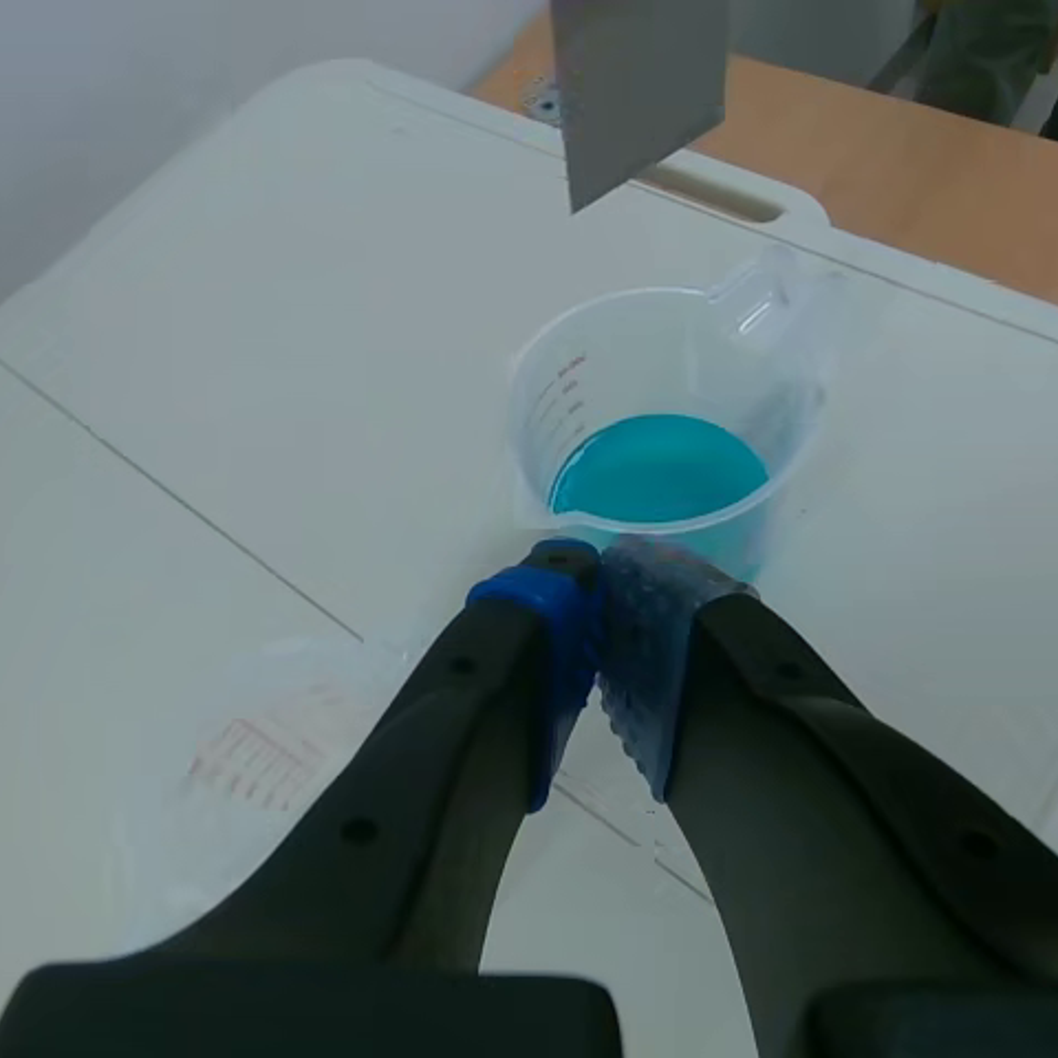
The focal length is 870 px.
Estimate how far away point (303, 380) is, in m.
0.398
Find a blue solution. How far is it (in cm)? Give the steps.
Pixel: (653, 468)
Edge pixels: (563, 468), (765, 468)
Span in the image = 765 - 563 = 202 px
Physical span ≈ 7.3 cm
Depth = focal length · physical span / span in the image = 870 · 7.3 / 202 = 31.4 cm
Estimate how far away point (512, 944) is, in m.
0.266
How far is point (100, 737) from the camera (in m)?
0.327
